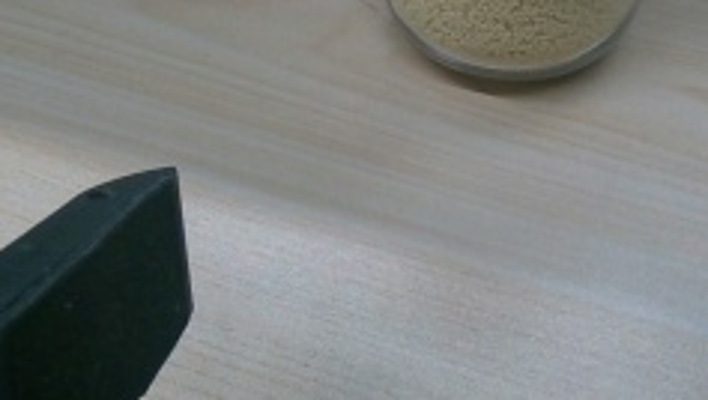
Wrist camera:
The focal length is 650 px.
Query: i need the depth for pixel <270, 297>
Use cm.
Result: 19.0
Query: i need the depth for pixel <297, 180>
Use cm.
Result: 21.4
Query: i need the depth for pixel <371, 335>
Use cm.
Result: 18.1
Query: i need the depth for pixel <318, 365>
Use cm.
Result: 17.7
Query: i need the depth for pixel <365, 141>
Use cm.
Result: 22.1
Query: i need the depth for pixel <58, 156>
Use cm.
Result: 22.8
